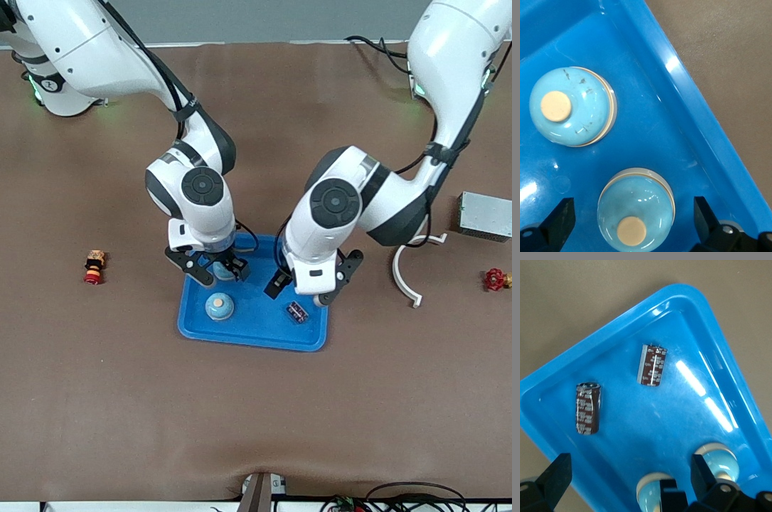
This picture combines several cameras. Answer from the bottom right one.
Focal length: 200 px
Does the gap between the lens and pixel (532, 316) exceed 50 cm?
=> No
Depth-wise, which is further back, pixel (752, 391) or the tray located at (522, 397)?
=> Pixel (752, 391) lies farther out.
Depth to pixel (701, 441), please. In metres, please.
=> 0.297 m or so.
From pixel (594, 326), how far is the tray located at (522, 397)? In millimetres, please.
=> The distance is about 120 mm.
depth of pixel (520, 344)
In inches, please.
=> I'd estimate 9.8 in.
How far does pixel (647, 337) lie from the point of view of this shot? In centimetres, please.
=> That's 25.4 cm.
